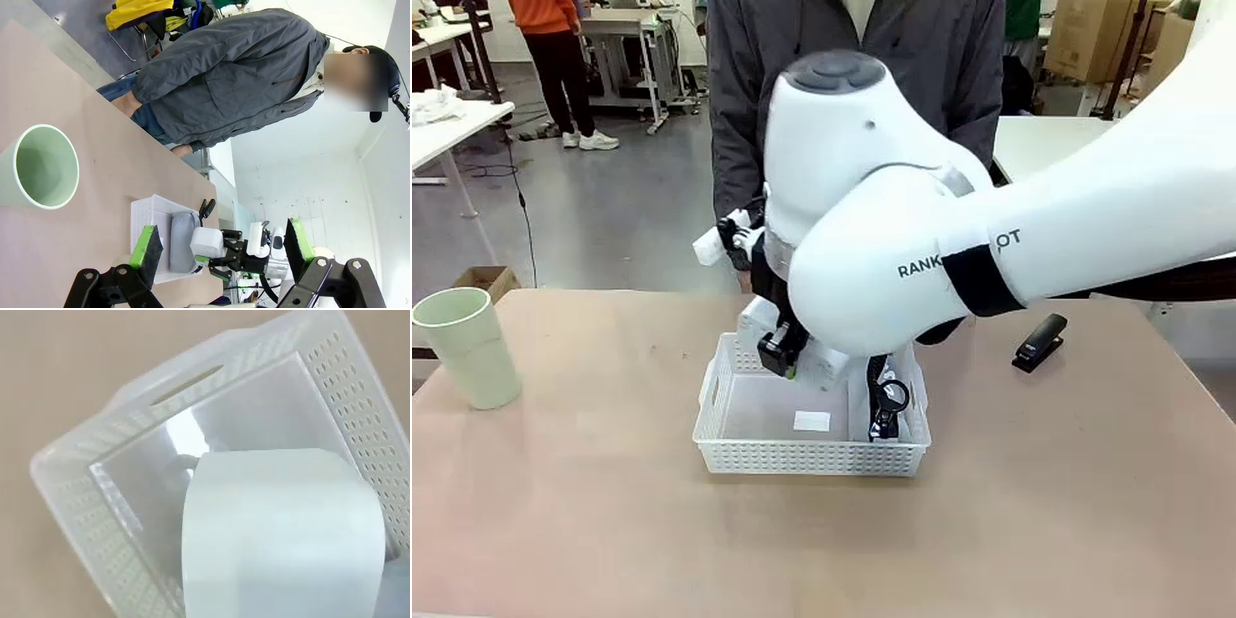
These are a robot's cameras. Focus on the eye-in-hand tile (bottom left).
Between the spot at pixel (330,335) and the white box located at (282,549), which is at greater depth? My answer is the spot at pixel (330,335).
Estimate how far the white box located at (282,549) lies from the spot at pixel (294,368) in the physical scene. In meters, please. roughly 0.241m
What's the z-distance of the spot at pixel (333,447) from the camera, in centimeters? Approximately 28.7cm.
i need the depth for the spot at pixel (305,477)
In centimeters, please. Looks like 8.2cm.
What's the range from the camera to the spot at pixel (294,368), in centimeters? Somewhere near 28.6cm.
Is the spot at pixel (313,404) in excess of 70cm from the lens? no
